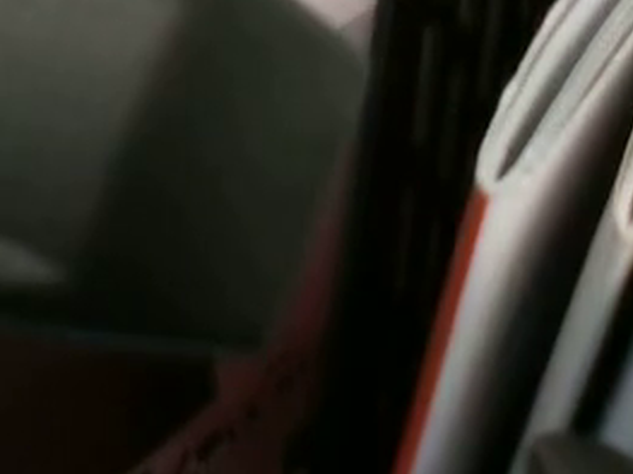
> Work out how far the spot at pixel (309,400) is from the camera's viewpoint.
about 31.4 cm
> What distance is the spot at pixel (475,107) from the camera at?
about 29.3 cm
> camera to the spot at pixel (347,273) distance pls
about 29.5 cm
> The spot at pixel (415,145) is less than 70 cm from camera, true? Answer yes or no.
yes
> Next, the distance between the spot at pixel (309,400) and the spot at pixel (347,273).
about 3.4 cm
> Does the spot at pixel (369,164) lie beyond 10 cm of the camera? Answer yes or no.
yes
